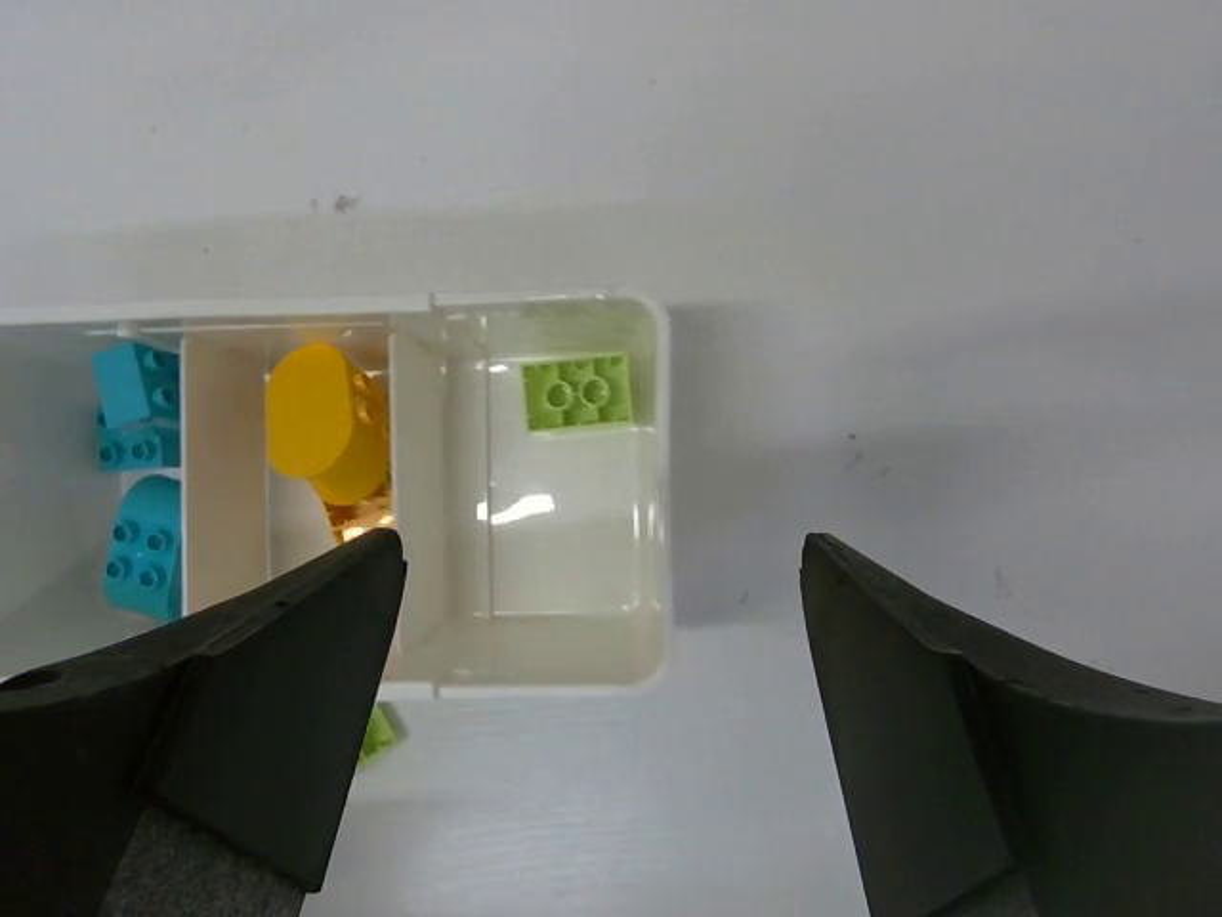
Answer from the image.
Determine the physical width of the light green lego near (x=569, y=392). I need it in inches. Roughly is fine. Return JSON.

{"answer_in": 1}

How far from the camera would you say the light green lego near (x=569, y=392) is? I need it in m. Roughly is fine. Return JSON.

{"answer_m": 0.33}

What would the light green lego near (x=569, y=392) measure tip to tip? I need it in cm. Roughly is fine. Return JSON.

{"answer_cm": 5}

